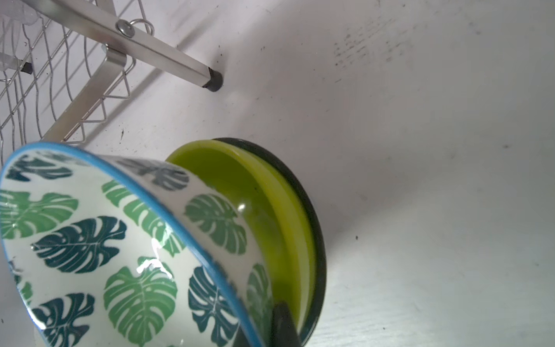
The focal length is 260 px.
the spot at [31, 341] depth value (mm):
372
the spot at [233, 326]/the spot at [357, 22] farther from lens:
spot at [357, 22]
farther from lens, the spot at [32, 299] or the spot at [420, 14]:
spot at [420, 14]
